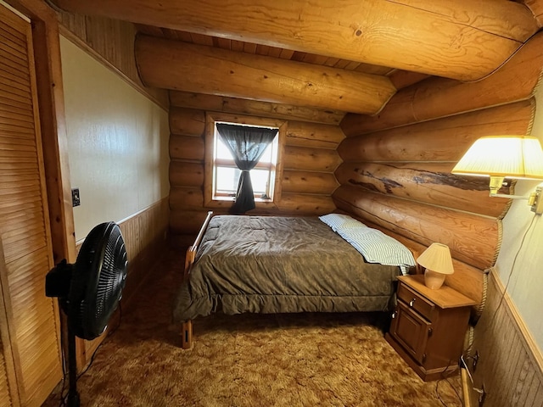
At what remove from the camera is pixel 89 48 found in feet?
4.68

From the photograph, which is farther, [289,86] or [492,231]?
[289,86]

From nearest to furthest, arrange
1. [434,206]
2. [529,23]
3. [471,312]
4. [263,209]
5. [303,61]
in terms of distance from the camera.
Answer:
[529,23] < [471,312] < [434,206] < [303,61] < [263,209]

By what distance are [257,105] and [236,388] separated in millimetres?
3176

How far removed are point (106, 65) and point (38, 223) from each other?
46.1 inches

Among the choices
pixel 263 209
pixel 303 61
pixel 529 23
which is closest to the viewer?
pixel 529 23

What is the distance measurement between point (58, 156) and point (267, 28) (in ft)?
4.39

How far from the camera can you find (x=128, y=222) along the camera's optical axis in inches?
81.7

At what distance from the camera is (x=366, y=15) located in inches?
49.9

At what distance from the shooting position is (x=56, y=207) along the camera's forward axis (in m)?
1.25

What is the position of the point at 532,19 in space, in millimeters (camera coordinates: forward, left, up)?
(1307, -1488, 1053)

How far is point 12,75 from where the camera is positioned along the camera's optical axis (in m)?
1.01

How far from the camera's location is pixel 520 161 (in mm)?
1092

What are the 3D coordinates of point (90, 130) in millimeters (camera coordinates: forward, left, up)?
(1476, 1167, 473)

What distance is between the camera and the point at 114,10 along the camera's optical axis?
124 cm

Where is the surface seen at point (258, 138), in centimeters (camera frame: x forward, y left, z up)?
(341, 20, 97)

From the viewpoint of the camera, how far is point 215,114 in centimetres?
323

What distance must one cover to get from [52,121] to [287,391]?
2027mm

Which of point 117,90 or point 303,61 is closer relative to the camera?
point 117,90

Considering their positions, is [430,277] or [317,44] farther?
[430,277]

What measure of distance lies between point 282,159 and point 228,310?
7.74 feet

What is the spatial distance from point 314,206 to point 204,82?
2373mm

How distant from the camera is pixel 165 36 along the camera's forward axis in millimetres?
2199
